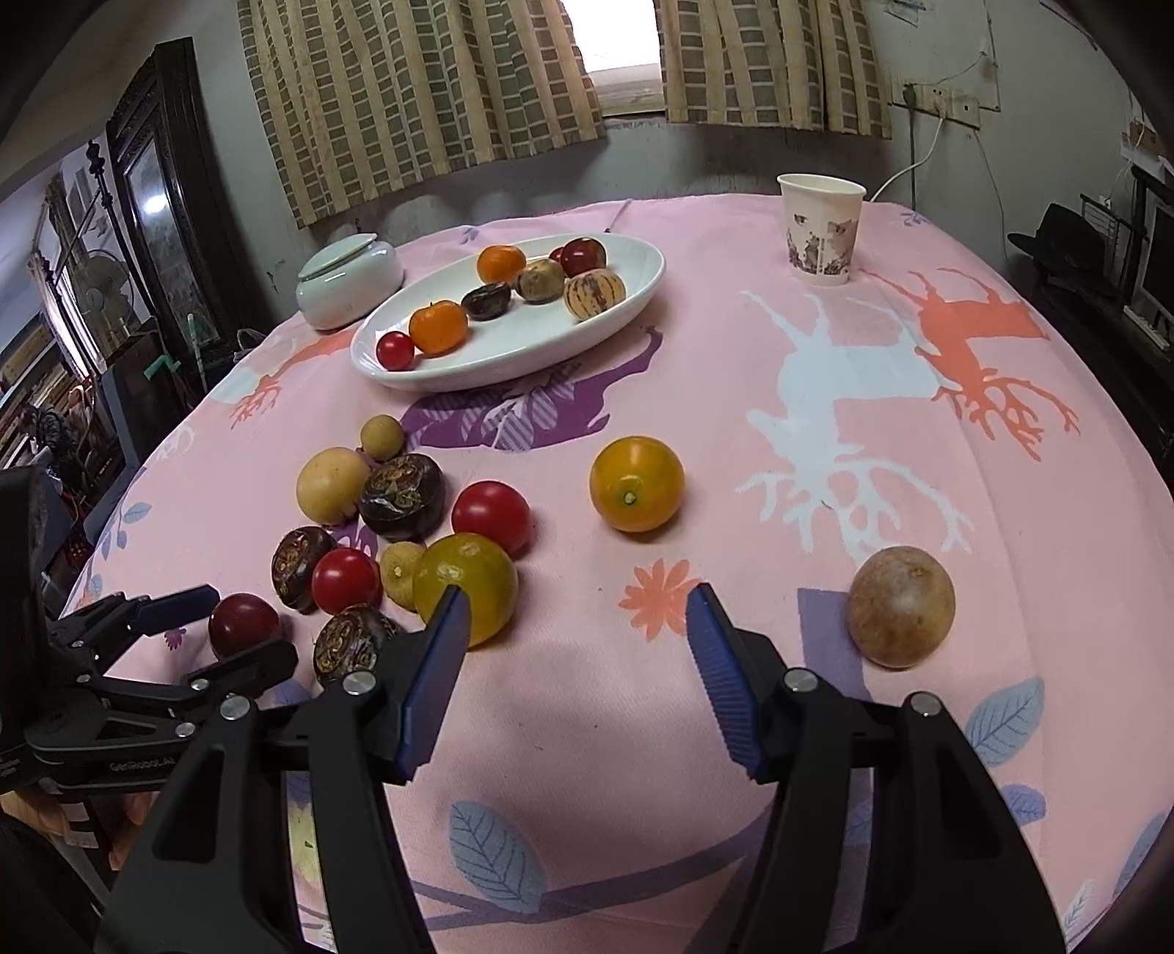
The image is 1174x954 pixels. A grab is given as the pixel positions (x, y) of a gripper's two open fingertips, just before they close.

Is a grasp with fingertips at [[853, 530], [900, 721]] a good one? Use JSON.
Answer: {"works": true}

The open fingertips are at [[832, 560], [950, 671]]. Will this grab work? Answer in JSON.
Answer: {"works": true}

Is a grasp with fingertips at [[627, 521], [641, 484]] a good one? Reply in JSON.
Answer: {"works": false, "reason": "too_narrow"}

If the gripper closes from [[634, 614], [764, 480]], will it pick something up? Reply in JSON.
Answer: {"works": false, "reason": "misses"}

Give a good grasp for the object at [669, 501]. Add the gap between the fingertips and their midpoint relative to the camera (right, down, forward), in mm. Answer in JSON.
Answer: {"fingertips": [[568, 513], [710, 491]], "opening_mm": 59, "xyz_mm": [24, 9, 183]}

